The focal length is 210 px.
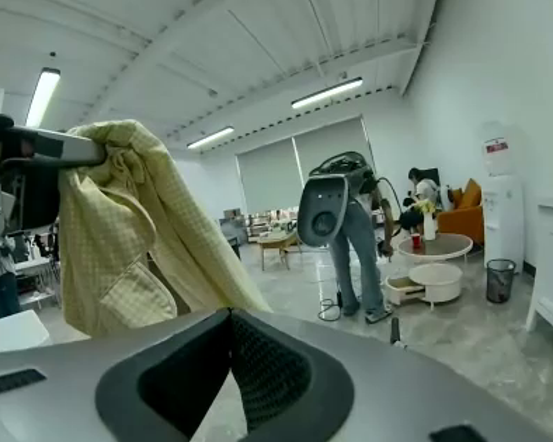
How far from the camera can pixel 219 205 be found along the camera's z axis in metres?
4.809

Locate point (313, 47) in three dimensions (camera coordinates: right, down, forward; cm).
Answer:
(56.6, -220.7, 227.0)

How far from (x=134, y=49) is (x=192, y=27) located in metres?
0.766

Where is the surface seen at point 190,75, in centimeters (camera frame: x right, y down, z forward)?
(-105.8, -191.0, 224.0)

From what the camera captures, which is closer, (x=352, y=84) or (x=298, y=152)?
(x=352, y=84)

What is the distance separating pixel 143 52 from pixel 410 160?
4.645m

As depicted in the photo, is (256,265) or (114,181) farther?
(256,265)

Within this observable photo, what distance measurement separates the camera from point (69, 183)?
134 mm

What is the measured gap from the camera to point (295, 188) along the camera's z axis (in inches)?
178.31

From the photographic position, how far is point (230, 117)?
135.43 inches

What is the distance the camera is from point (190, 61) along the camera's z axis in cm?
198.0

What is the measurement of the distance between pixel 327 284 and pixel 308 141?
3.237 metres

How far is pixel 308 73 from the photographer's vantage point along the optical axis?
278.4 cm

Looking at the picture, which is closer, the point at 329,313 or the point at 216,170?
the point at 329,313

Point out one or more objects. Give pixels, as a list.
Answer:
- garment (131, 219)

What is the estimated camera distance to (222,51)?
198.5cm

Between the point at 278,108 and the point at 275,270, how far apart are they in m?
3.054

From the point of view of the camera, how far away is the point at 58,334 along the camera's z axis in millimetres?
1377
